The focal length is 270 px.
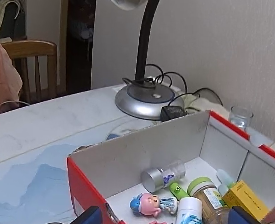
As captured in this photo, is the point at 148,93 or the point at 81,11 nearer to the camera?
the point at 148,93

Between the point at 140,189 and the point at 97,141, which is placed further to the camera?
the point at 97,141

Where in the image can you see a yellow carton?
(246, 203)

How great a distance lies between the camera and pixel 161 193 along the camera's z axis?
42.9cm

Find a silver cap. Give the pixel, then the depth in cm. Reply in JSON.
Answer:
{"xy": [152, 180], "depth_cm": 40.9}

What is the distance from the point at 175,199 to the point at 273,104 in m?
0.441

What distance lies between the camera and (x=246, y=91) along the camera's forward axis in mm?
716

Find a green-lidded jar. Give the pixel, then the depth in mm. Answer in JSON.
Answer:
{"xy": [207, 200], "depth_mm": 374}

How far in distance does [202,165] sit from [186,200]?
0.560 feet

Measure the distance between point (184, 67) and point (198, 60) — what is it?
65 millimetres

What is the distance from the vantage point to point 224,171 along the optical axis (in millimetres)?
475

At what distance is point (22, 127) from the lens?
0.564m

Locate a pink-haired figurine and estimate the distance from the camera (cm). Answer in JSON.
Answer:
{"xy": [149, 204], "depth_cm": 37.2}

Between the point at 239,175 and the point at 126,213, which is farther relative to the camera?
the point at 239,175

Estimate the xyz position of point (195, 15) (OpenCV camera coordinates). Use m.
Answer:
(0.172, -0.300, 0.782)

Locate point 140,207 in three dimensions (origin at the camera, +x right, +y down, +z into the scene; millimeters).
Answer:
(2, 136, 370)

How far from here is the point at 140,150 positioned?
0.411 metres

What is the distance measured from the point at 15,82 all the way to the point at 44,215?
0.897 metres

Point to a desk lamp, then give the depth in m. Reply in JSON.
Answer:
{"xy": [145, 15], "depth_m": 0.626}

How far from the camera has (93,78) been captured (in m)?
1.305

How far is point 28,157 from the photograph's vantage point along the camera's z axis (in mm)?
480

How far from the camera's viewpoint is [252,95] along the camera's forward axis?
0.704 meters
